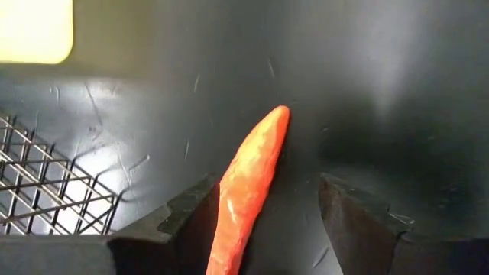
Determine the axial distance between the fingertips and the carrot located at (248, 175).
Close to 0.6 in.
